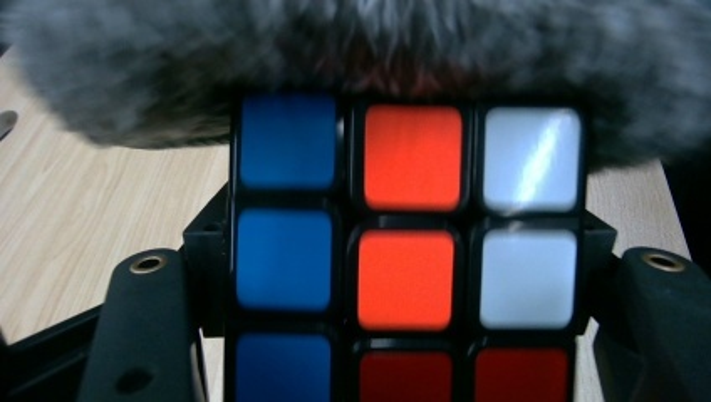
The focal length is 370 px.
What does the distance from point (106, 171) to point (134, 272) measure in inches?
9.97

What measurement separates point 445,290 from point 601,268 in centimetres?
3.6

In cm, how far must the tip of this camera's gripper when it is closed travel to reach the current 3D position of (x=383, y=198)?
4.7

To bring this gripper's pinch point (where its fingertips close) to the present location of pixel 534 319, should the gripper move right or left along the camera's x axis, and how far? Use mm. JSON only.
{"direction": "right", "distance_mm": 22}

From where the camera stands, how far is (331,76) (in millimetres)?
65

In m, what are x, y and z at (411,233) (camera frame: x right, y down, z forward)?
(0.010, 0.006, 0.065)

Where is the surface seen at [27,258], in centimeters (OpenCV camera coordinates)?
(-22.6, 4.0, 24.9)

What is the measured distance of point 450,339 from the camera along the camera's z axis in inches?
2.61

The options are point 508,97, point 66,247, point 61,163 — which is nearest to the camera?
point 508,97

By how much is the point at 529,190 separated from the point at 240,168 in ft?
0.167

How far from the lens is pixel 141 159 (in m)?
0.270

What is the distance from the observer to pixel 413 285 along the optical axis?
6.5 centimetres

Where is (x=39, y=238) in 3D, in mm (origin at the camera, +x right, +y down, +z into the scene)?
(-225, 27, 256)

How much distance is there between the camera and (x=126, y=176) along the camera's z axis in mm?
265

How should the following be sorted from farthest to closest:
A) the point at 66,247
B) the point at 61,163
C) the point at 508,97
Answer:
the point at 61,163
the point at 66,247
the point at 508,97

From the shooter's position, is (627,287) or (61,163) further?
(61,163)

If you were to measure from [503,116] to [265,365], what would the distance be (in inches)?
2.42

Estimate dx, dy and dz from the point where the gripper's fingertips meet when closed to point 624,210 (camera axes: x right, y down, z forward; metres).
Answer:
(0.116, 0.002, 0.057)

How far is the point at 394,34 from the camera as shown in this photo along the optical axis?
6.2 centimetres

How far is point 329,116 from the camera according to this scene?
0.064 meters

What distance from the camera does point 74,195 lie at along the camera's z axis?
0.269 metres

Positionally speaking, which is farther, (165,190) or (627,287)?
(165,190)

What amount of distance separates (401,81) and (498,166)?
0.023 metres

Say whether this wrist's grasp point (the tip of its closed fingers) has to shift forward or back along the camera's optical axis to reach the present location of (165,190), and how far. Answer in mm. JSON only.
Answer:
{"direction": "forward", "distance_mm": 137}

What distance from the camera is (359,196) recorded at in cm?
6.5

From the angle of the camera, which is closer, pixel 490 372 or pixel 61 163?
pixel 490 372
